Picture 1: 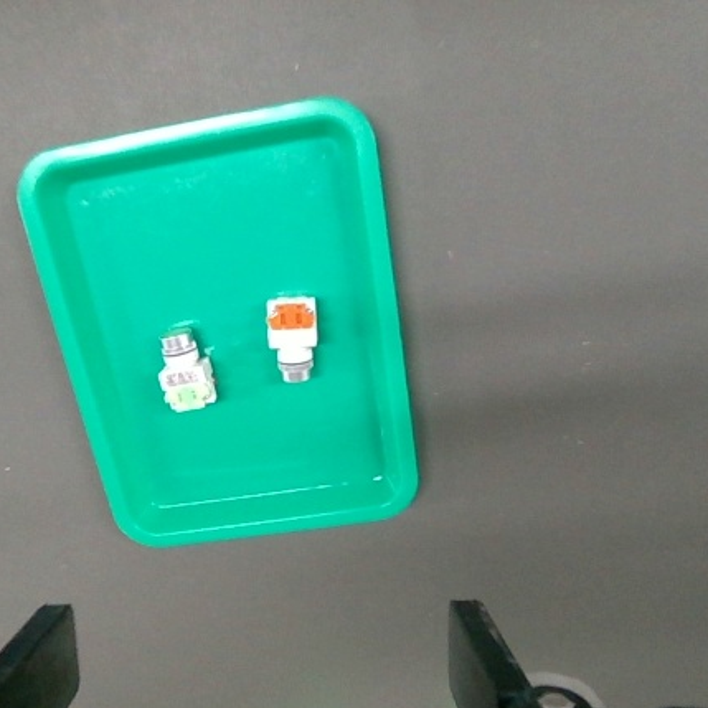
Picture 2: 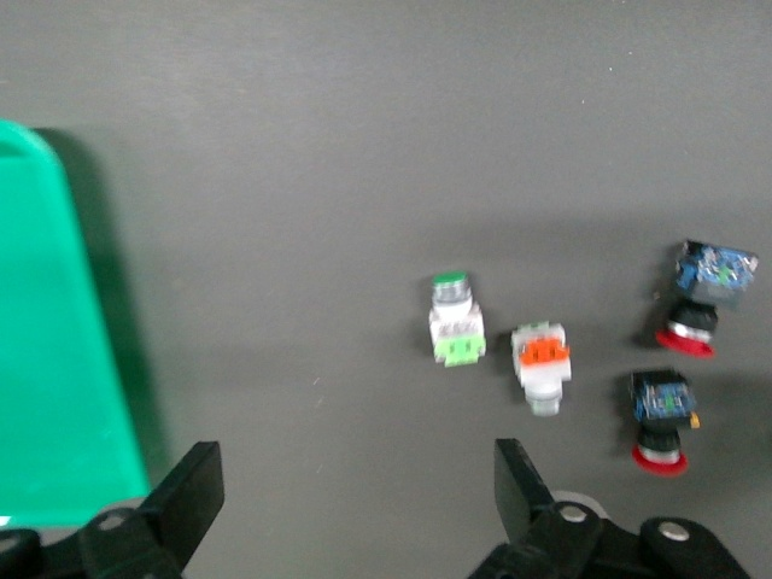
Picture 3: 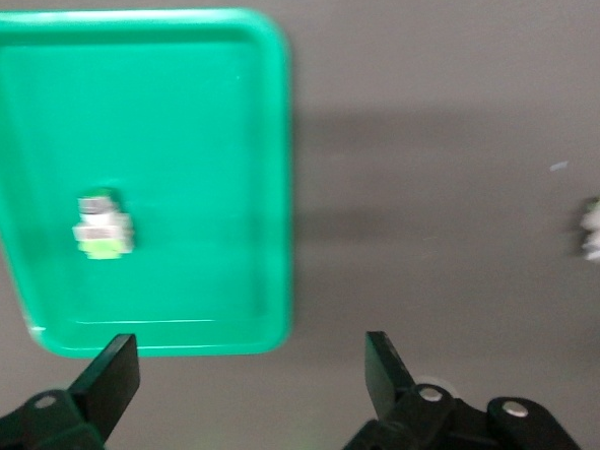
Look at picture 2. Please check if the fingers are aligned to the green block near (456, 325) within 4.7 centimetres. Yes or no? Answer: No
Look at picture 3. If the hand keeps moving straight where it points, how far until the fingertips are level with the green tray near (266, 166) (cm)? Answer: 18.4 centimetres
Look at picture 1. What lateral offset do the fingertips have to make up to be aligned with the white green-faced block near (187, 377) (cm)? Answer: Left 8.3 centimetres
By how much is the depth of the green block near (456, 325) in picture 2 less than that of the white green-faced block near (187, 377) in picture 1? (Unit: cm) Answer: 17.6 centimetres
